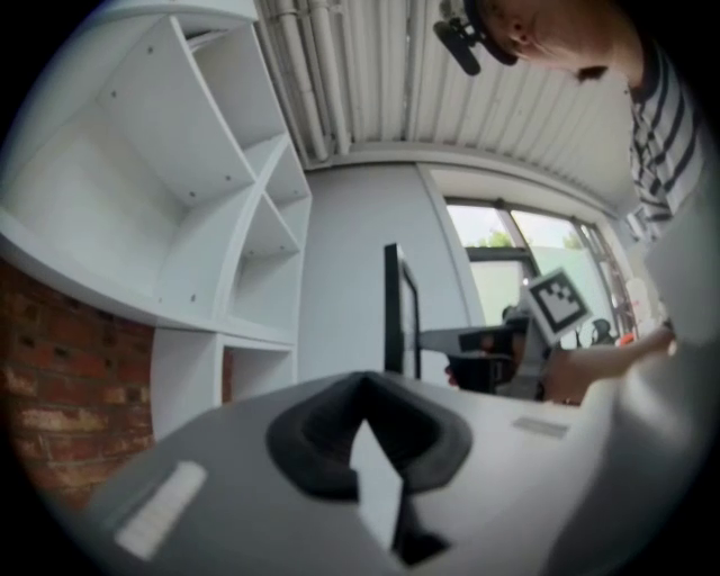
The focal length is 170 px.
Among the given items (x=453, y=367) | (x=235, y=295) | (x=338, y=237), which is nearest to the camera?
(x=453, y=367)

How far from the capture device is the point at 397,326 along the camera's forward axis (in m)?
0.129

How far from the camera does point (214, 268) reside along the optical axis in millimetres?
237

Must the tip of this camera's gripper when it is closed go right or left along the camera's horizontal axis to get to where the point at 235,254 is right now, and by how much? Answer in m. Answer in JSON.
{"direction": "left", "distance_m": 0.235}

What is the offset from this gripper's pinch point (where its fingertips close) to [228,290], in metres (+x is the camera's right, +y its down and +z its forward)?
(-0.230, -0.046, 0.133)

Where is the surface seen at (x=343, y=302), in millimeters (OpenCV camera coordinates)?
(-91, 81, 874)

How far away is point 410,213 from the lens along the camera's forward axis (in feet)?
3.561

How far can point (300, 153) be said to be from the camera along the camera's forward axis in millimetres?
1039

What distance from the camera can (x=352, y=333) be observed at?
31.83 inches

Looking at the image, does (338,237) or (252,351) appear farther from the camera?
(338,237)

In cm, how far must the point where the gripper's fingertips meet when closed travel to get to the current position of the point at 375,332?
71.5

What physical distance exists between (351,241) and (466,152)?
4.995 ft

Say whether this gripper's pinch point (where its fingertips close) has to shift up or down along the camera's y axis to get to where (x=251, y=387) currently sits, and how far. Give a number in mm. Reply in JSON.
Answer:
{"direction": "down", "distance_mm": 252}

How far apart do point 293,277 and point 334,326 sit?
1.249ft

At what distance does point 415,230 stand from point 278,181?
815 millimetres

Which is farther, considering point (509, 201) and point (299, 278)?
point (509, 201)

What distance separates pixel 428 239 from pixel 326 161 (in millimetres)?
971

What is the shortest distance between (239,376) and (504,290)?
1.816m

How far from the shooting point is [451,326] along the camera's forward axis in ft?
2.567

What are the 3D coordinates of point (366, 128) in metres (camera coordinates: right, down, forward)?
(0.046, -1.444, 1.223)

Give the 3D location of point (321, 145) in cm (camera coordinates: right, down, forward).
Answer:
(-28.4, -100.5, 99.1)

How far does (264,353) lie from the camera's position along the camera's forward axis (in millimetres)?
450

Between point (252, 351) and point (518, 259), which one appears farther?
point (518, 259)

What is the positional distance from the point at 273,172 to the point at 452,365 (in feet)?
2.676

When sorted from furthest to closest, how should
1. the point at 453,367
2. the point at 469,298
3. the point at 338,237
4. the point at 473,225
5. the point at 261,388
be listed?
the point at 473,225
the point at 338,237
the point at 469,298
the point at 261,388
the point at 453,367

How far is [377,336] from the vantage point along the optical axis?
2.605 feet

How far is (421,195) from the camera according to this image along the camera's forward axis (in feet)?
3.797
